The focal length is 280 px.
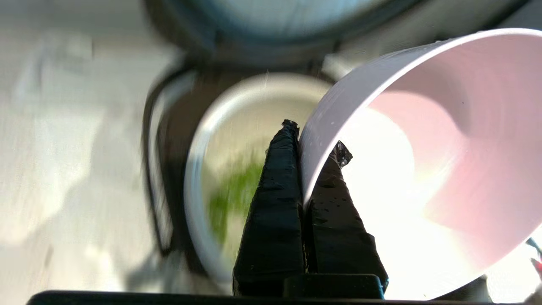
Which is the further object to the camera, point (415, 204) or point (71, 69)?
point (71, 69)

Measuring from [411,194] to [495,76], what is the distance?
8.2 cm

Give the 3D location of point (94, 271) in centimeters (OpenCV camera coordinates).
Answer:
(-19.6, 12.7, 30.0)

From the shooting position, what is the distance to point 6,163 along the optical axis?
1.019ft

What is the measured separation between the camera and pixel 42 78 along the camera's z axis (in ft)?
1.19

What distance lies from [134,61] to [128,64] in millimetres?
11

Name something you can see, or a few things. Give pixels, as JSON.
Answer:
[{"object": "blurred pot", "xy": [199, 178]}]

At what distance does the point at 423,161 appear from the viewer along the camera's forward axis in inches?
6.88

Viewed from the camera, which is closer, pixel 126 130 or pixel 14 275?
pixel 14 275

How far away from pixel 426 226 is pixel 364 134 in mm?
72

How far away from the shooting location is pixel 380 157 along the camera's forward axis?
173mm

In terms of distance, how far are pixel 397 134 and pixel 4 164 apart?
40.8cm

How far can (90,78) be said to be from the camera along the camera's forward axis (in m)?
0.38

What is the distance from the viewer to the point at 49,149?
33.4 cm

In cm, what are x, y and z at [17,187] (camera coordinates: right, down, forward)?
(-28.5, 3.5, 30.5)

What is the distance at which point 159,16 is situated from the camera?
0.38m

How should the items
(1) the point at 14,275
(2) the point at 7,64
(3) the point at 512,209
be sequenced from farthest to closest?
1. (2) the point at 7,64
2. (1) the point at 14,275
3. (3) the point at 512,209

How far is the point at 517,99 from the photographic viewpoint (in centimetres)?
13.2
